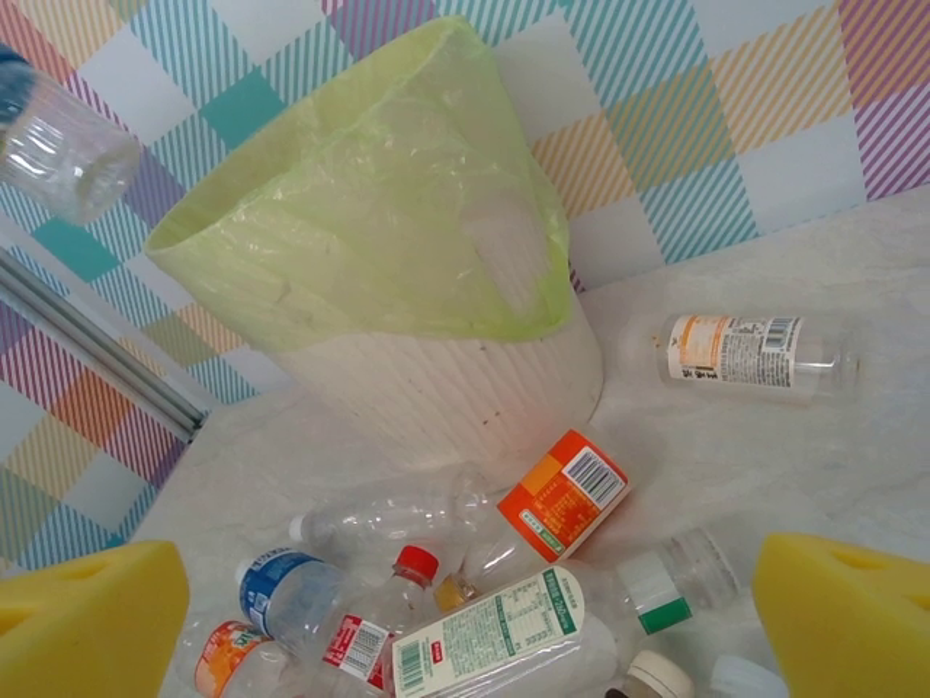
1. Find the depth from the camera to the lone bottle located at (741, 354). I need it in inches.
14.8 inches.
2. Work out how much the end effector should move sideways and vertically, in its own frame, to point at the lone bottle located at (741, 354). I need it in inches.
7.3 inches to the right, 3.8 inches down.
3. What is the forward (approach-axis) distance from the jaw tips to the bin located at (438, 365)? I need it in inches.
10.4 inches.
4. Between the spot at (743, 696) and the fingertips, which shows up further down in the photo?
The spot at (743, 696).
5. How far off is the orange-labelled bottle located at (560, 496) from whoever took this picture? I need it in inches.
14.5 inches.
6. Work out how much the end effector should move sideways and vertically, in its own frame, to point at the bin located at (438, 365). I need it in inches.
0.6 inches to the left, 4.0 inches down.
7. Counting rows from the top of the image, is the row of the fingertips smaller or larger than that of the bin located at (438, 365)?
Larger.
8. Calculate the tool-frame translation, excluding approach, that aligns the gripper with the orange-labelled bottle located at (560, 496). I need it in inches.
2.5 inches to the right, 6.9 inches down.
